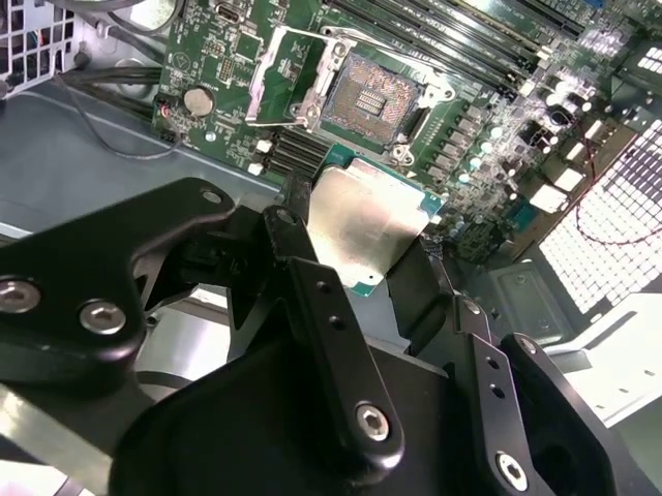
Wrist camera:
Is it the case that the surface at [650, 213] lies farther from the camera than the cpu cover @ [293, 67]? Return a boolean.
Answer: false
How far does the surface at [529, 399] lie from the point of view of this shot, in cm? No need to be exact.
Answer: 10 centimeters
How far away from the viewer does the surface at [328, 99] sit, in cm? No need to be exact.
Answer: 29 centimeters
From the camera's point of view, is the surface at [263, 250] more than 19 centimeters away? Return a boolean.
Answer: false
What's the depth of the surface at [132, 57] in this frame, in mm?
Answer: 297 millimeters
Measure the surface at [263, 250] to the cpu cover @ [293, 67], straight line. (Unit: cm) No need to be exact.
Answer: 22 centimeters
